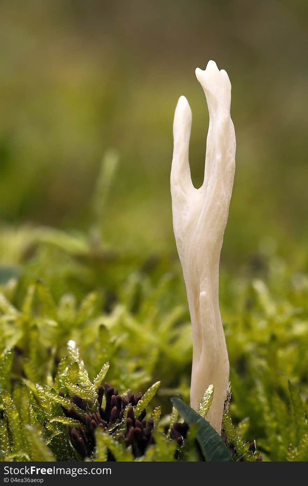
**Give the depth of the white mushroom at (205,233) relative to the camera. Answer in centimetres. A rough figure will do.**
Looks like 10 centimetres.

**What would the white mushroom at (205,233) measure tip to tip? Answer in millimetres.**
Probably 58 millimetres.

